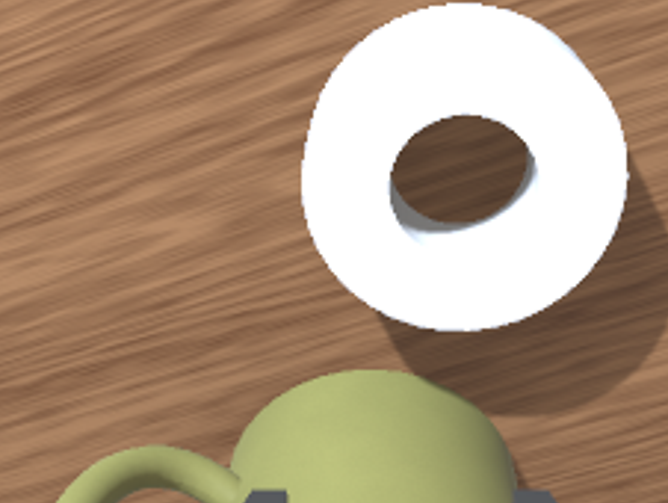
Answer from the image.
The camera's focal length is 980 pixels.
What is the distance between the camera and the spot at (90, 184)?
23.2 cm
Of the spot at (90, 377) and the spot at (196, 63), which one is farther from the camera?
the spot at (90, 377)
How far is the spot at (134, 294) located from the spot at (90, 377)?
2.8 cm
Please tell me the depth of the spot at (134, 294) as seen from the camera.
24.3 cm
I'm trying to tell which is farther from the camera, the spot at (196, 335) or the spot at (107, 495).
the spot at (196, 335)
